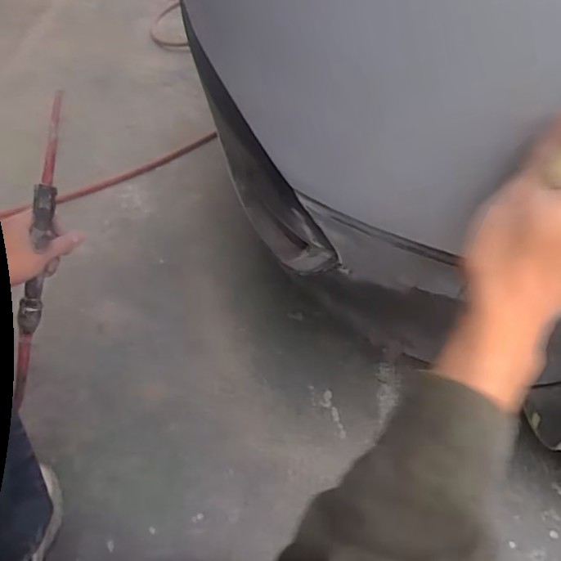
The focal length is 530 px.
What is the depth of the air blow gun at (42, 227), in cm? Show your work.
Endpoints: (59, 90), (28, 334)
Physical span ≈ 29.0 cm
Span in the image = √((59 - 28)² + (334 - 90)²) = 246 px
Depth = focal length × physical span / span in the image = 530 × 29.0 / 246 = 62.5 cm
